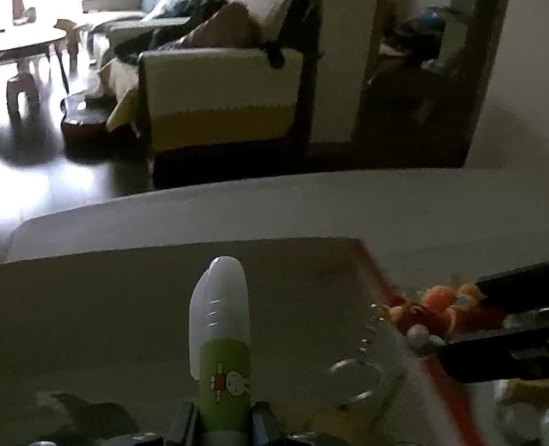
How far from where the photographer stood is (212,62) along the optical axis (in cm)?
178.5

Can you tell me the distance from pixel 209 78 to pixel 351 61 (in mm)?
759

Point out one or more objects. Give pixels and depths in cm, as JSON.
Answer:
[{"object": "sofa", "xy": [222, 95], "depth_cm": 187.9}, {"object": "low coffee table", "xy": [18, 46], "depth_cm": 249.8}, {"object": "pale table", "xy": [290, 201], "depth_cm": 57.2}, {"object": "open cardboard box", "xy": [117, 318], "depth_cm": 31.1}, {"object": "correction pen", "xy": [222, 362], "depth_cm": 15.2}]

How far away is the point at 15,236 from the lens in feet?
1.484

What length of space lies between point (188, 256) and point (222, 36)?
1802 mm

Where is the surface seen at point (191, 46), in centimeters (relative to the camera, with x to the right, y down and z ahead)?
(-35.1, -81.2, 198.1)

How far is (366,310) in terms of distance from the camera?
1.036 feet

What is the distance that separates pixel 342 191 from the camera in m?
0.611

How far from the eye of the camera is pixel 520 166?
123.4 centimetres

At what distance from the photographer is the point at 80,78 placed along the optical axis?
2.968 metres

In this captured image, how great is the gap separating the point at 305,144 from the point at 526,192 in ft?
5.029

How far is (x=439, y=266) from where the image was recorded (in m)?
0.504

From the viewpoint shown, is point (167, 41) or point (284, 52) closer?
point (284, 52)

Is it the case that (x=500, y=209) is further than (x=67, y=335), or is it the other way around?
(x=500, y=209)

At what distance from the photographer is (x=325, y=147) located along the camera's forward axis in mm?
2288

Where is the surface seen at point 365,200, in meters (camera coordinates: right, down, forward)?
(0.119, -0.031, 0.601)

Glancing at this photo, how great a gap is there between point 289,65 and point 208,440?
194.9 cm

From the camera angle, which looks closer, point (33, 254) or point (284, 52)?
point (33, 254)
